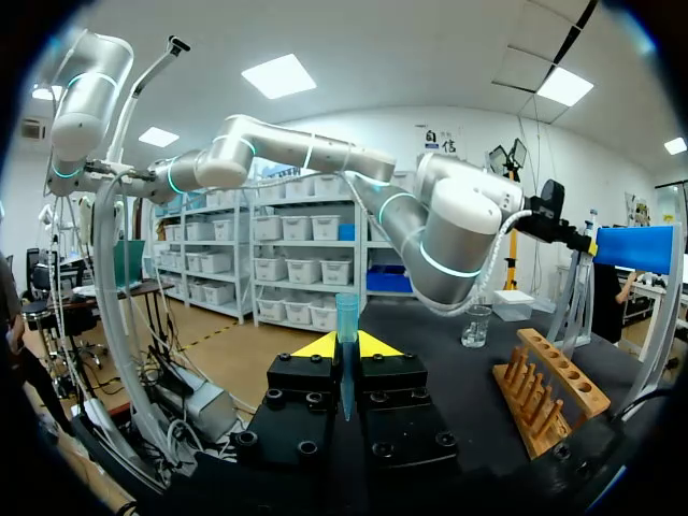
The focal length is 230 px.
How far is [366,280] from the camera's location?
76.79 inches

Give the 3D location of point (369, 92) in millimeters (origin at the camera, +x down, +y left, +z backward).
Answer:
(-1803, -234, -2128)

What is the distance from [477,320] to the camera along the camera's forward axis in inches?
15.91

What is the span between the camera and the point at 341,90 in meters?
2.104

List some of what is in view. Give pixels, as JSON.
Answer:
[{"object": "beaker", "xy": [475, 326]}]

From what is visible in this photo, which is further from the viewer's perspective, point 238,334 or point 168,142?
point 168,142

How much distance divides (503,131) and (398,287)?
2308mm

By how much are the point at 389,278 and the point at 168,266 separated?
3.414 m

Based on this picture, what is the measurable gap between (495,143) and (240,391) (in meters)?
3.417

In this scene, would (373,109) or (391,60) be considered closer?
(391,60)

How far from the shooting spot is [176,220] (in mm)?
2949

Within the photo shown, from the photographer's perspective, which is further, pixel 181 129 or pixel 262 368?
pixel 181 129

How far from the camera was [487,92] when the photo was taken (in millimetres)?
1715

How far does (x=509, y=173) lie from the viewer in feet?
4.907

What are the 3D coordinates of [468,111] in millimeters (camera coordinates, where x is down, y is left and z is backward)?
(-1715, -1463, -2110)

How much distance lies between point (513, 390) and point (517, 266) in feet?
8.083

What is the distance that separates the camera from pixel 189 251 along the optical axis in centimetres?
292.2

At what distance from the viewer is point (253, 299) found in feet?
7.538
